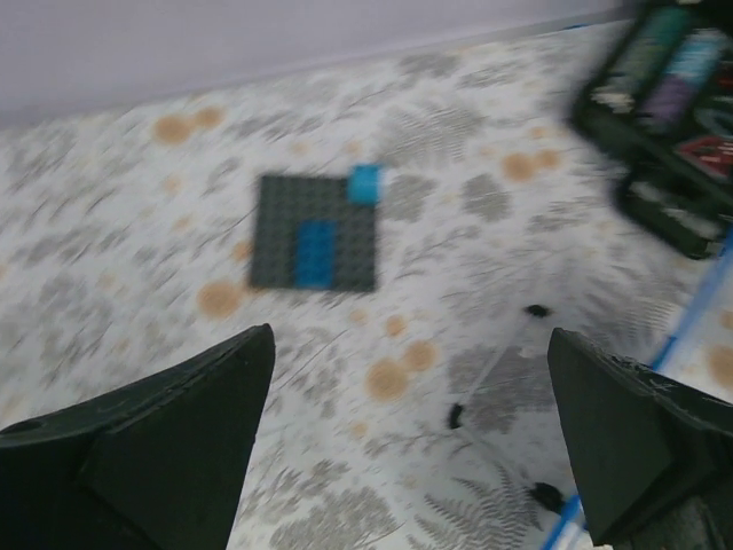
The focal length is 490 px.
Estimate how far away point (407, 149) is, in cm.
56.3
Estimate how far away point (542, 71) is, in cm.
62.7
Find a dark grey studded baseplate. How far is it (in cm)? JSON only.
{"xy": [298, 197], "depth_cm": 51.6}
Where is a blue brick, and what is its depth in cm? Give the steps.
Location: (315, 235)
Endpoints: (313, 288), (316, 220)
Size in the image = √((316 - 313)² + (288 - 220)²) = 68 px
Real size ≈ 6.8 cm
Distance from the camera = focal length · real size / size in the image = 490 · 6.8 / 68 = 49.0 cm
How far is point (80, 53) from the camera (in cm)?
46.5
